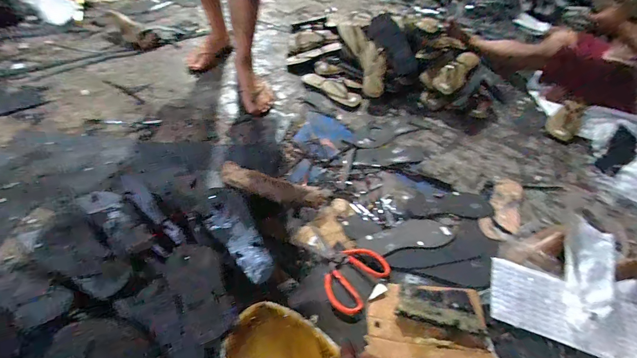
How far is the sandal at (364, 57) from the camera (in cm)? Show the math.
Opposite edges: (346, 22), (377, 97)
Physical size ≈ 29.2 cm
Size in the image = sqrt((377 - 346)^2 + (97 - 22)^2) = 81 px
Focal length ≈ 310 px
Depth = focal length * physical size / size in the image = 310 * 29.2 / 81 = 111.8 cm
